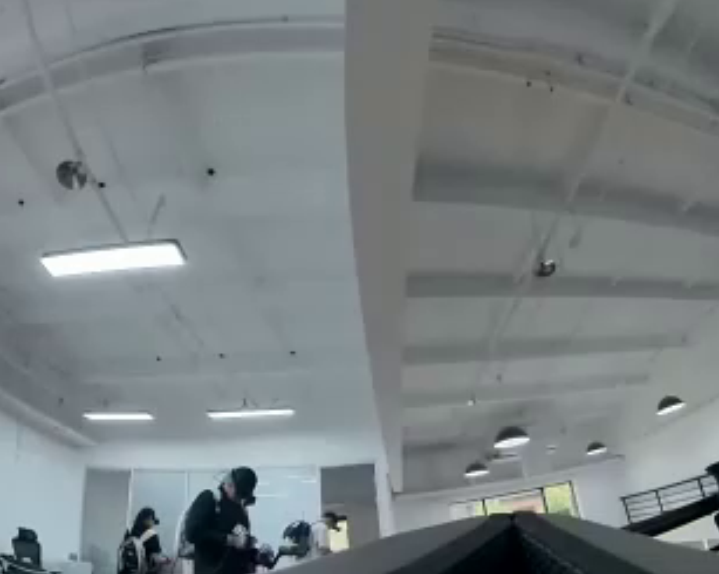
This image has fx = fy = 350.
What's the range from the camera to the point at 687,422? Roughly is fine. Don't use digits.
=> Four hundred seventy-five centimetres
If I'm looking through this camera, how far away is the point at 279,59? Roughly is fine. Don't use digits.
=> Two hundred thirty-seven centimetres
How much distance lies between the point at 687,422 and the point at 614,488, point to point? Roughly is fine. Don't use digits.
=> Two hundred sixty-five centimetres
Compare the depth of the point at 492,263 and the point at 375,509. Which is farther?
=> The point at 375,509
